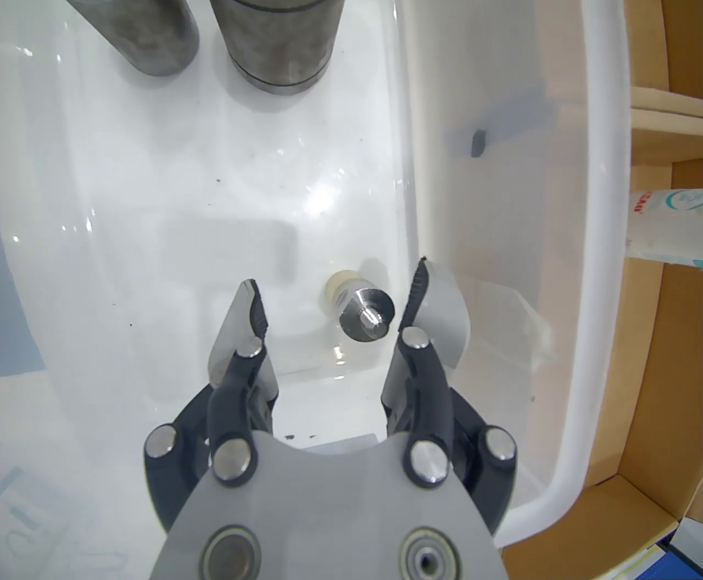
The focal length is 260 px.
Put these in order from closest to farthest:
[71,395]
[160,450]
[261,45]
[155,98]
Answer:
[160,450]
[261,45]
[155,98]
[71,395]

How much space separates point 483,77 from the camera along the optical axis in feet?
0.286

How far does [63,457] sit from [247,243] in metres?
0.176

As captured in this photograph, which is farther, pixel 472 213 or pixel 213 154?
pixel 213 154

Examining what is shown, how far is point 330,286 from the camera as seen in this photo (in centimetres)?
15.1

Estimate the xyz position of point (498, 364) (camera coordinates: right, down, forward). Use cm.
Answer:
(6.2, 3.3, 10.1)

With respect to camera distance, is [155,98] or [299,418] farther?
[299,418]

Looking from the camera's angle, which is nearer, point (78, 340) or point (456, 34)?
point (456, 34)

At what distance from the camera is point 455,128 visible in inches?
4.28

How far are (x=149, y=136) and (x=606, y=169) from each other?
179mm

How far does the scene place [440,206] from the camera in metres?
0.130

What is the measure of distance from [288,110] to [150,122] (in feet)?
0.223

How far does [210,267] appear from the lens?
0.143 metres

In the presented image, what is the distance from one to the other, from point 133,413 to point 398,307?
6.80 inches

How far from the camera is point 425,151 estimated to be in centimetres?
13.6

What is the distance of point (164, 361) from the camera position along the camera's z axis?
5.86 inches

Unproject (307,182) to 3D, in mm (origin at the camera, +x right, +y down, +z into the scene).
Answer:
(-19, -53, 142)

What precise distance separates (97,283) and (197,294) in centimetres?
5.1

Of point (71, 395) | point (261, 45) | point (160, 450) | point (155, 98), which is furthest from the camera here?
point (71, 395)

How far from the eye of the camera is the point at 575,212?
0.065 m

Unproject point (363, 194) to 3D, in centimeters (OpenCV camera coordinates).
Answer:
(1.2, -4.9, 14.8)

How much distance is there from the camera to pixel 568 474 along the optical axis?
8.1cm

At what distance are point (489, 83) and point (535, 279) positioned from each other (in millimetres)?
69
